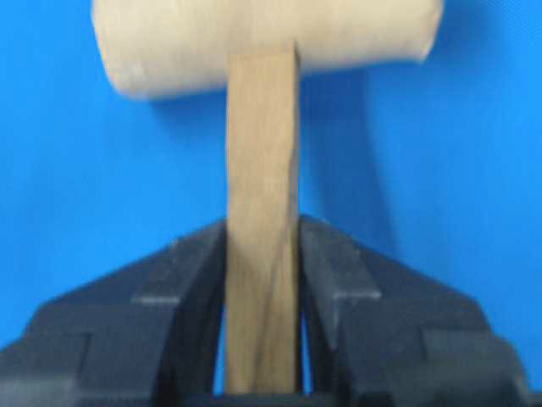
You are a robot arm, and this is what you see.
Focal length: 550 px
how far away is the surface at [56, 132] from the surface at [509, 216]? approx 183 millimeters
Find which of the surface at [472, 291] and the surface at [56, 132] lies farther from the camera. The surface at [56, 132].
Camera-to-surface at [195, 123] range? 215 millimeters or so.
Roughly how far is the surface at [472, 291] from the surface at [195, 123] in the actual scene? approx 118 millimeters
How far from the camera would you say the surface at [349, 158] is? 200 millimeters or so.
